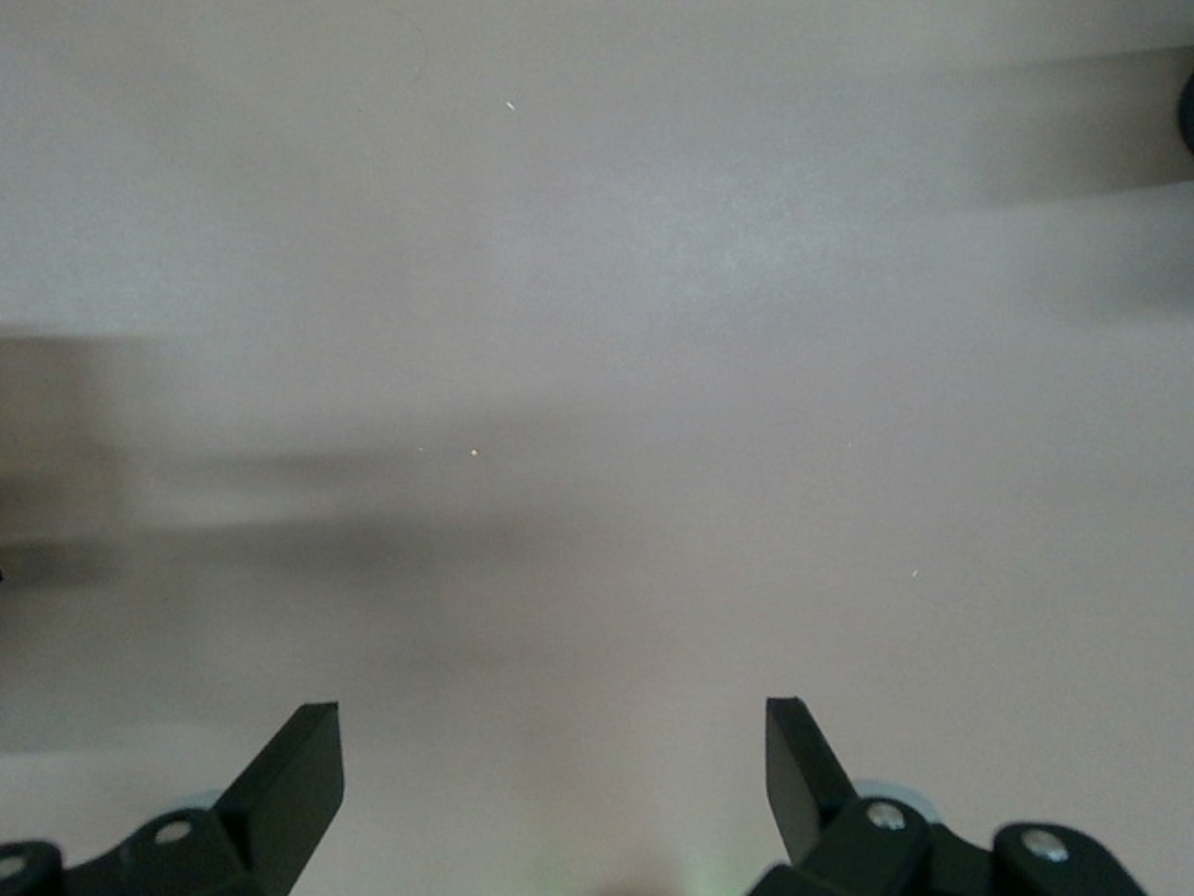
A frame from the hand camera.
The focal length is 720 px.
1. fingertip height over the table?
442 millimetres
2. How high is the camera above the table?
591 millimetres
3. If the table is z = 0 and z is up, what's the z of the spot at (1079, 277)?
0 millimetres
